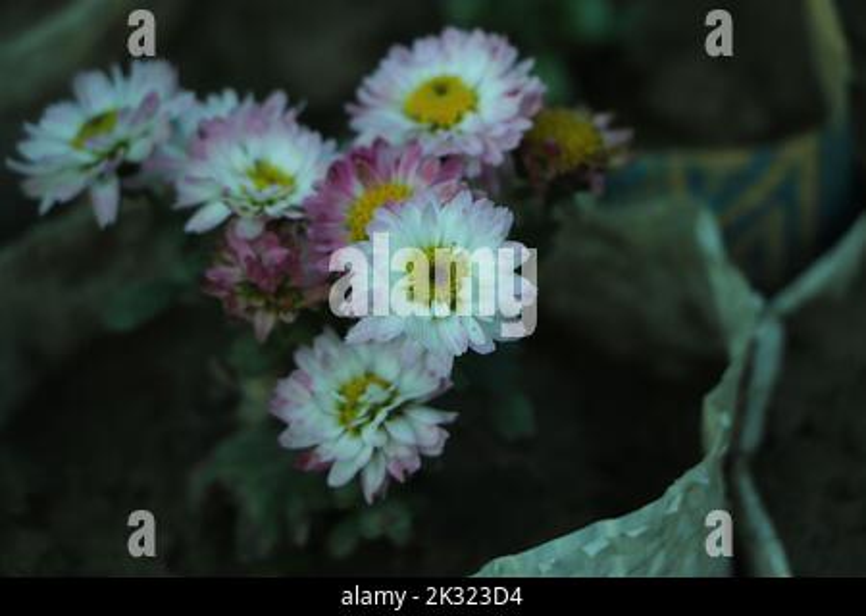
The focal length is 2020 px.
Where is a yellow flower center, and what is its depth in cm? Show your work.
Pixel: (566, 137)
Opposite edges: (535, 122), (603, 154)
Size in the image = √((603 − 535)² + (154 − 122)²) = 75 px
True size ≈ 1.9 cm
Distance = focal length × true size / size in the image = 2020 × 1.9 / 75 = 51.2 cm
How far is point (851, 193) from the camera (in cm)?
65.9
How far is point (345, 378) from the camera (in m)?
0.488
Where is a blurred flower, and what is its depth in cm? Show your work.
Pixel: (451, 97)
Opposite edges: (349, 106), (543, 91)
Size in the image = √((543 − 349)² + (106 − 91)²) = 195 px
True size ≈ 4.9 cm
Distance = focal length × true size / size in the image = 2020 × 4.9 / 195 = 50.8 cm
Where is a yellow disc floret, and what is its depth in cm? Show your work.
Pixel: (441, 102)
Opposite edges: (403, 108), (476, 95)
Size in the image = √((476 − 403)² + (108 − 95)²) = 74 px
True size ≈ 1.8 cm
Distance = focal length × true size / size in the image = 2020 × 1.8 / 74 = 49.1 cm
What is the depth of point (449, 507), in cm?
57.0
